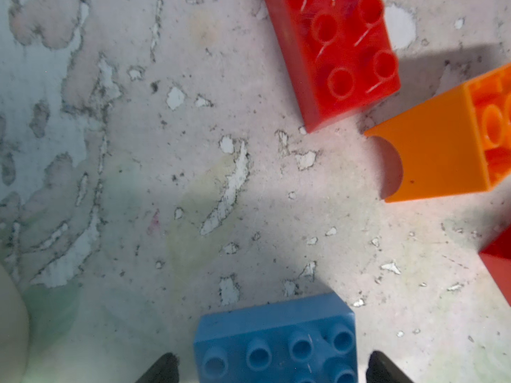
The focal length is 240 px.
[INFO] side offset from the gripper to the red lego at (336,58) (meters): 0.022 right
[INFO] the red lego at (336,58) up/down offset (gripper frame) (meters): 0.098 up
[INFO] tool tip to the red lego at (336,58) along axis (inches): 1.2
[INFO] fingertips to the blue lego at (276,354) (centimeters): 1.0
